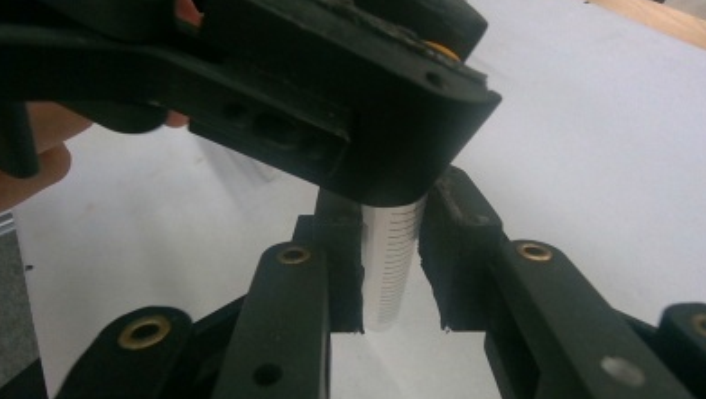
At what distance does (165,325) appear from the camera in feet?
0.194

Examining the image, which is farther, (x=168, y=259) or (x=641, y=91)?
(x=641, y=91)

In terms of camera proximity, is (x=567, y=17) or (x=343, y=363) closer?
(x=343, y=363)

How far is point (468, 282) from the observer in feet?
0.256

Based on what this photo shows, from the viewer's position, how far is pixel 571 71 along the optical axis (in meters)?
0.305

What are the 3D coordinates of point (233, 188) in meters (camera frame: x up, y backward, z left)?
(0.007, -0.239, 0.072)

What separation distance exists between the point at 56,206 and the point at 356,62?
0.815ft

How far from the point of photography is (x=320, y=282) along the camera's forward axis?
6.6 centimetres

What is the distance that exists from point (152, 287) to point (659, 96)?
35.9 centimetres

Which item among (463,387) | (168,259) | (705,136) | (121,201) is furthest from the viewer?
(705,136)

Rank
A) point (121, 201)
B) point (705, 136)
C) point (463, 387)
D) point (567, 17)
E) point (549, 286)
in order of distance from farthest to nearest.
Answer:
point (567, 17), point (705, 136), point (121, 201), point (463, 387), point (549, 286)

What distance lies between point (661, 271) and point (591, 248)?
3.4 cm

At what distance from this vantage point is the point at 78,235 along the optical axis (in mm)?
221

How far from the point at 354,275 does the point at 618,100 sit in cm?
29.5

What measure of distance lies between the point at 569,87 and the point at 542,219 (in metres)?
0.134

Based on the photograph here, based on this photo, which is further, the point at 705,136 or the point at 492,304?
the point at 705,136

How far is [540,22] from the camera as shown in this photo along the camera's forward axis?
351mm

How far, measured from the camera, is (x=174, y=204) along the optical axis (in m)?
0.233

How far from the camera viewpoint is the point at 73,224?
0.741 ft

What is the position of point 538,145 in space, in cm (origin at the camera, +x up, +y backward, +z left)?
(3.6, -25.4, -12.2)

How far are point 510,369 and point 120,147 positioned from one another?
0.276m

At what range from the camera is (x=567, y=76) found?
301mm

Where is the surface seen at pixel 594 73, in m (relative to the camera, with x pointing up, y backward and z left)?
(0.099, -0.302, -0.190)
